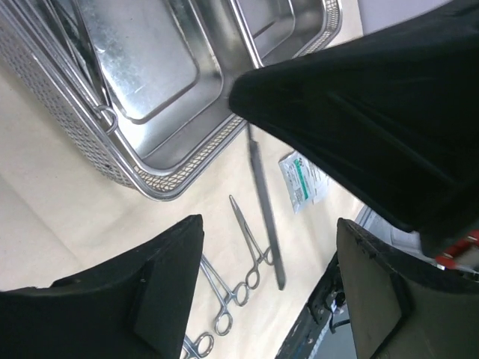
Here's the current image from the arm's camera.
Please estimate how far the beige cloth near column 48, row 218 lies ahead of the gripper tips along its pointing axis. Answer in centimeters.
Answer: 4.4 cm.
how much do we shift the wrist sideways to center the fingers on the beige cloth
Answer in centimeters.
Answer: 15.9 cm left.
